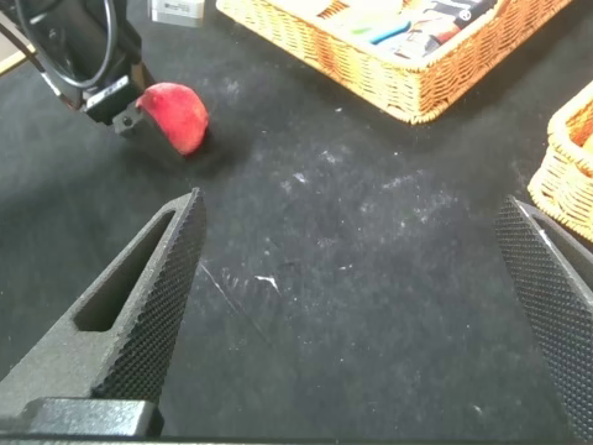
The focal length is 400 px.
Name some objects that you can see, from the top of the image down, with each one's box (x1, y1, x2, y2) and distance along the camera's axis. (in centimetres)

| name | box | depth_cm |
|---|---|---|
| wicker basket | [217, 0, 572, 124] | 35.0 |
| blue marker | [361, 17, 411, 44] | 40.9 |

